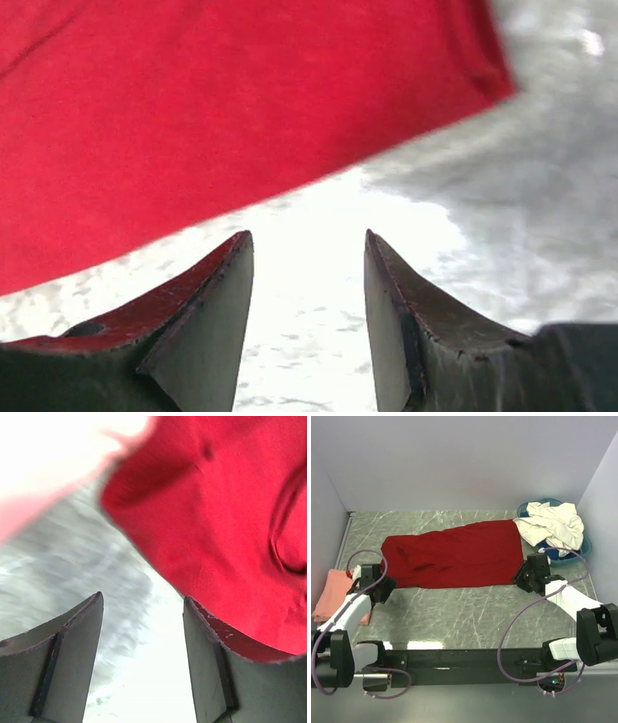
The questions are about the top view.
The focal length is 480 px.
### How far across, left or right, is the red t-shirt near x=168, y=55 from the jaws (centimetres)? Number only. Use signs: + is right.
-6.0

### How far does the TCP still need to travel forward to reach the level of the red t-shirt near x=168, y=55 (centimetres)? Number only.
8.7

